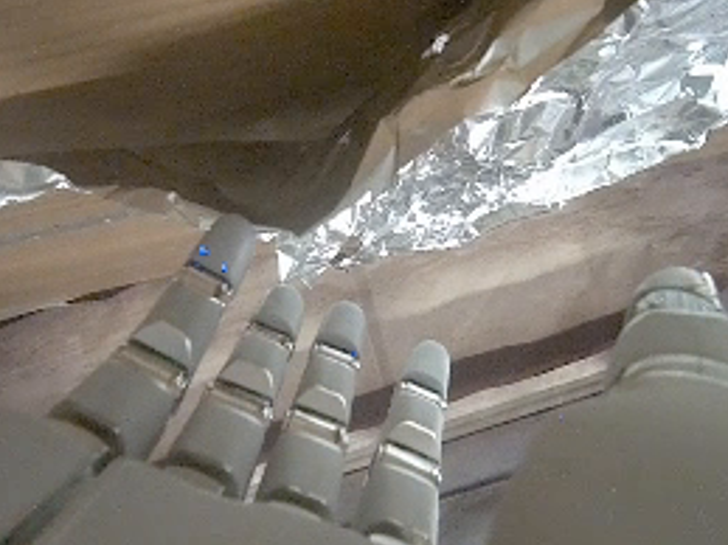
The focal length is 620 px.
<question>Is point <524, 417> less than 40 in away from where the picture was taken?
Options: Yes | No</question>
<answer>Yes</answer>
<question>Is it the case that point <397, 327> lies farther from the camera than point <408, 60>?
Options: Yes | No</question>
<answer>Yes</answer>
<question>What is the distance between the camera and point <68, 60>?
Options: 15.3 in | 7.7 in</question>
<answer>7.7 in</answer>
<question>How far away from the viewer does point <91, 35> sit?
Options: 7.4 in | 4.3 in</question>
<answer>7.4 in</answer>
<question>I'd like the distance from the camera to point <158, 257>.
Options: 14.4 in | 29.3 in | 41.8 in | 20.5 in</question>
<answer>20.5 in</answer>
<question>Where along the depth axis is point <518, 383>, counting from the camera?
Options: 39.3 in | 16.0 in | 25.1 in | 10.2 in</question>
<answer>25.1 in</answer>
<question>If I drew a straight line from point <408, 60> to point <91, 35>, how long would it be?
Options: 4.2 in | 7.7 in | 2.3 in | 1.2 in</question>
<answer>4.2 in</answer>
